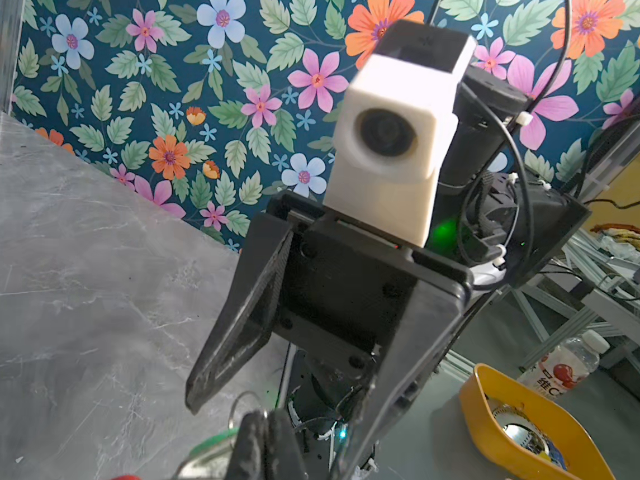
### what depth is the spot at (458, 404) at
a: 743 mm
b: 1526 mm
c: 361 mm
a

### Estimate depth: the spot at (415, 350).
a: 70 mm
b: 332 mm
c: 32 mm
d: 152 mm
d

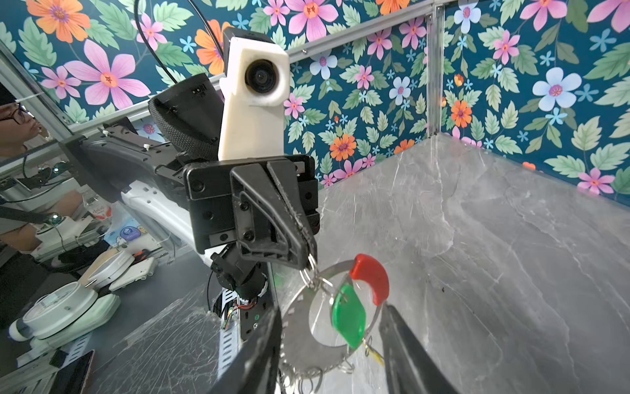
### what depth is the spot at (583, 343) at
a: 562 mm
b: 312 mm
b

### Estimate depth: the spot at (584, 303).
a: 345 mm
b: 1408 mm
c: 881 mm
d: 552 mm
a

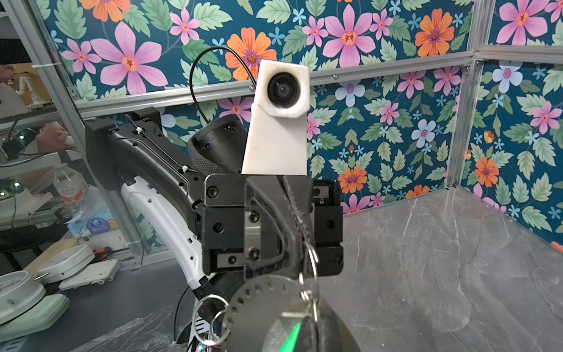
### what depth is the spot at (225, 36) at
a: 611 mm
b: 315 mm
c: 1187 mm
a

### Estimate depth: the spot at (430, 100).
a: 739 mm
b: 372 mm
a

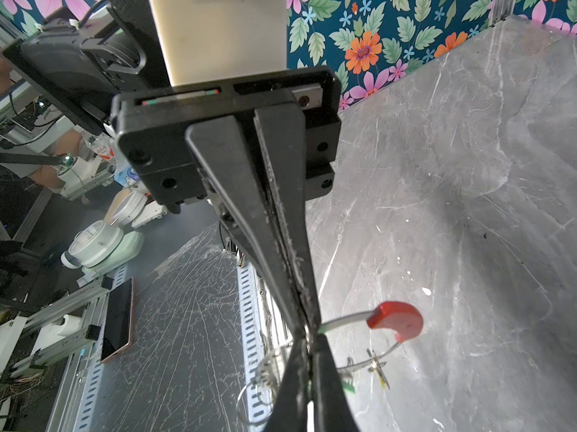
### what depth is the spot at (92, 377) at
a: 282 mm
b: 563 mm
b

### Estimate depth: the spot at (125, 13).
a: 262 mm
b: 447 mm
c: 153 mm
c

